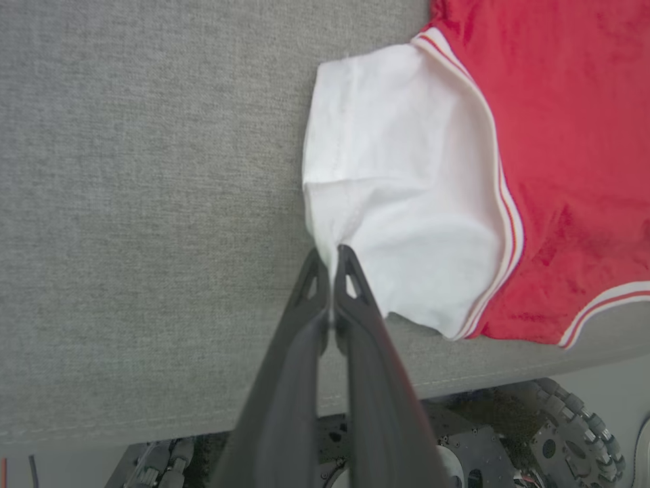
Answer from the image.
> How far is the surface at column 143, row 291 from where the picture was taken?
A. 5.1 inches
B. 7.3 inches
A
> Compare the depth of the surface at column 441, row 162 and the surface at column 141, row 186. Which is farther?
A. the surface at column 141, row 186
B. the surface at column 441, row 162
B
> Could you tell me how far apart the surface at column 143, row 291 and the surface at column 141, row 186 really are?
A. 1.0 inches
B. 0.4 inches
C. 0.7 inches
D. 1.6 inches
D
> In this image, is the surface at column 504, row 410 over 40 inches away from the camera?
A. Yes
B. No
B
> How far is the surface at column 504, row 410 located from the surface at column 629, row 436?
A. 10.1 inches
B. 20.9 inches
B
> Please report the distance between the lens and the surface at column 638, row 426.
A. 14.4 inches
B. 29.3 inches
B
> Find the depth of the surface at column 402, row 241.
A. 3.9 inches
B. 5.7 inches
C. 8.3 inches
B
